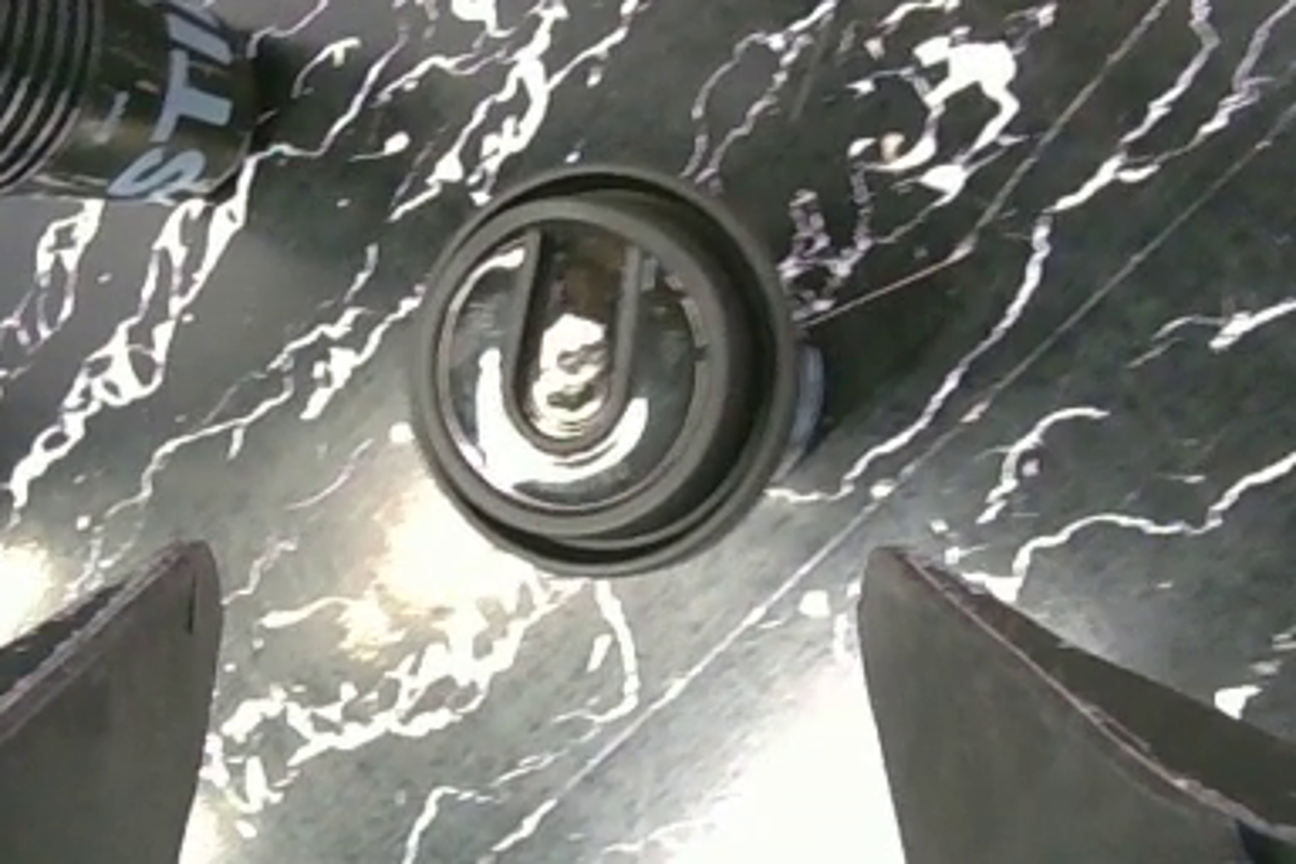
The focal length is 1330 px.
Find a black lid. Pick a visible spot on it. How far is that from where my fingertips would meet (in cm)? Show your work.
Where the fingertips would meet: pixel (537, 571), depth ~ 14.9 cm
Black lid: pixel (612, 366), depth ~ 27.0 cm
Ahead = object depth - fingertip depth = 27.0 - 14.9 = 12.1 cm
Right of the fingertips ~ 1.4 cm
Down from the fingertips ~ -2.6 cm
Total distance = sqrt(ahead**2 + right**2 + down**2) = sqrt(12.1**2 + 1.4**2 + (-2.6)**2) = 12.5 cm
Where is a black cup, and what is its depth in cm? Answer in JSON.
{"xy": [48, 72], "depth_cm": 33.4}
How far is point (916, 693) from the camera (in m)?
0.127
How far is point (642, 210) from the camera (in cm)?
27.1
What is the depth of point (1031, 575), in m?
0.335
